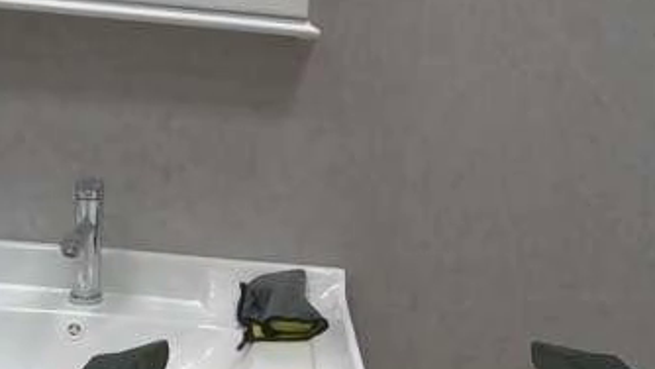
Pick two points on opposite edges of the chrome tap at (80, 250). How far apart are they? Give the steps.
Physical size ≈ 19.3 cm
Edge pixels: (79, 303), (82, 179)
Size in the image = √((82 − 79)² + (303 − 179)²) = 124 px
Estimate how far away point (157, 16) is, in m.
1.048
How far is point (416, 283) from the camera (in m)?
1.243
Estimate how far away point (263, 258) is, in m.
1.228
